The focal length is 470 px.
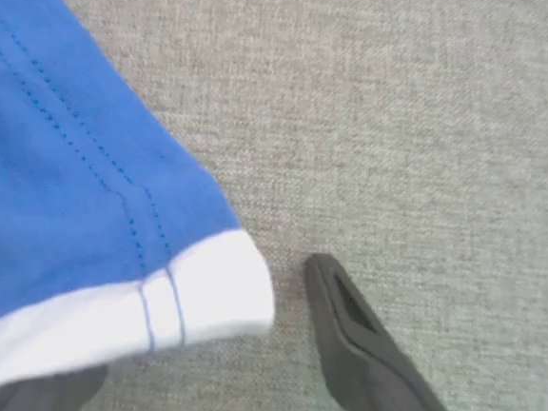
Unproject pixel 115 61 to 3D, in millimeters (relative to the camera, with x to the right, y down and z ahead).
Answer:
(-38, -35, 109)

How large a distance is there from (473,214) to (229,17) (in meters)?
0.073

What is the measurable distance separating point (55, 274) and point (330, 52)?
0.265 ft

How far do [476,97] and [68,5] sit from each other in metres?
0.101

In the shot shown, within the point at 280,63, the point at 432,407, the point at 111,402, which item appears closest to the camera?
the point at 432,407

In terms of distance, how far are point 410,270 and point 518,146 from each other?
0.039 metres

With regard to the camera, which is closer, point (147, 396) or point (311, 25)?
point (147, 396)

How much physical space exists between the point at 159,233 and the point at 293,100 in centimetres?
4.5

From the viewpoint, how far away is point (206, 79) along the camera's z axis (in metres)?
0.111

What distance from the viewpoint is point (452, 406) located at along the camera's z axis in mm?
101

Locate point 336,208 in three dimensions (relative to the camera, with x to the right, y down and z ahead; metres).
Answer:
(0.013, 0.001, 0.107)

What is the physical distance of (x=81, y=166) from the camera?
9.8 centimetres

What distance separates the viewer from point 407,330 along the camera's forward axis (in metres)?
0.103

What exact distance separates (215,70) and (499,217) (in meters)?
0.072

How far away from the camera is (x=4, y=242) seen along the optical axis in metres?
0.089

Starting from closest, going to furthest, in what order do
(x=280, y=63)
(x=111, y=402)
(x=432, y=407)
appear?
(x=432, y=407)
(x=111, y=402)
(x=280, y=63)

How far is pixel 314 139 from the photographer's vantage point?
0.110m

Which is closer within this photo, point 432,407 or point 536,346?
point 432,407

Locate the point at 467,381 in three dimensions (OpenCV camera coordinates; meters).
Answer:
(0.039, 0.036, 0.103)

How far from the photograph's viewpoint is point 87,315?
0.075 m

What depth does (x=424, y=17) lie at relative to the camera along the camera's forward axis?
12.3 cm

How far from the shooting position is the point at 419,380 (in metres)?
0.075
